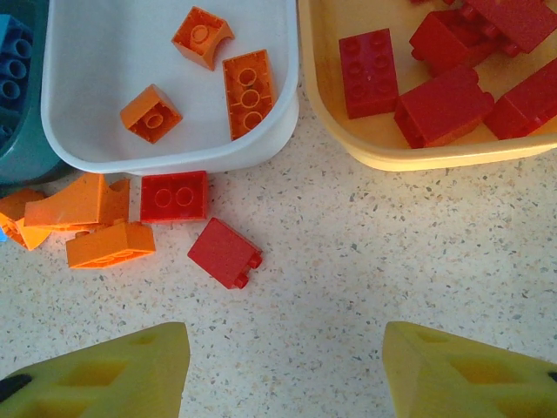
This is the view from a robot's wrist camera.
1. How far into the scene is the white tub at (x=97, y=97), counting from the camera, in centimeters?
24.7
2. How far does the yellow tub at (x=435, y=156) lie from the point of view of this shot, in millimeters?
151
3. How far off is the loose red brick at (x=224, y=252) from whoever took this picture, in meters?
0.222
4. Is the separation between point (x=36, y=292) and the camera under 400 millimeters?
yes
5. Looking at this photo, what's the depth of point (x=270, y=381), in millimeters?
218
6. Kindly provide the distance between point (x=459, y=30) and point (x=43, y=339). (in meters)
0.358
